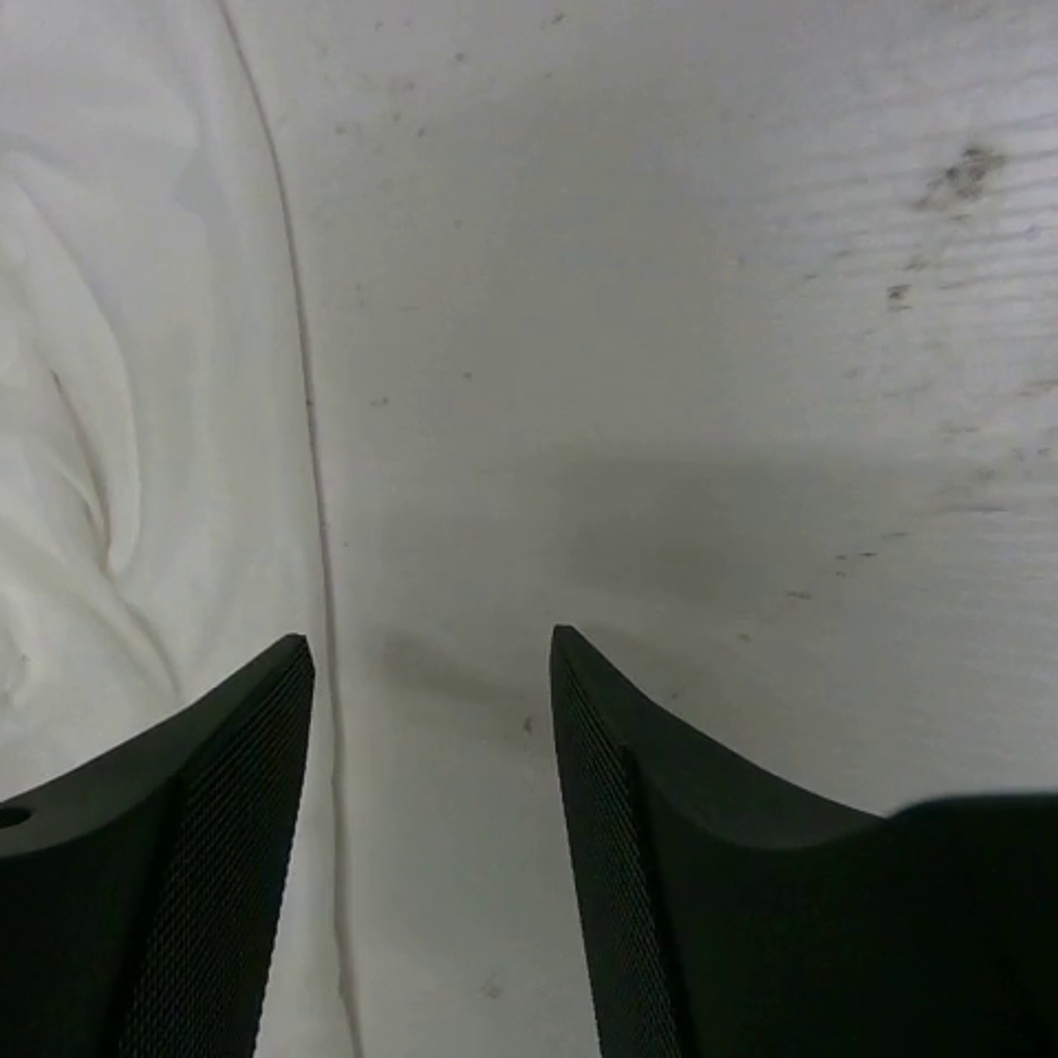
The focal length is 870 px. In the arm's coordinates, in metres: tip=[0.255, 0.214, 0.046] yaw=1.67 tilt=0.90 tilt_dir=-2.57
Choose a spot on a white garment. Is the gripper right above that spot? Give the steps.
White garment: at (29, 450)
Spot straight below the gripper: (496, 623)
Gap right in the picture ≈ -0.136 m
Gap up in the picture ≈ 0.037 m
Picture right, in the arm's axes = (cos(yaw), sin(yaw)) = (cos(1.67), sin(1.67)) = (-0.099, 0.995)
Picture up, in the arm's axes = (-sin(yaw), cos(yaw)) = (-0.995, -0.099)
Move = gap right * picture right + gap up * picture up = -0.136 * (-0.099, 0.995) + 0.037 * (-0.995, -0.099) = (-0.023, -0.139) m
Goal = tip + move = (0.255, 0.214) + (-0.023, -0.139) = (0.232, 0.075) m
Length of the move = sqrt((-0.023)^2 + (-0.139)^2) = 0.141 m
Lined up (within 0.02 m)? 0.141 >= 0.02, so no
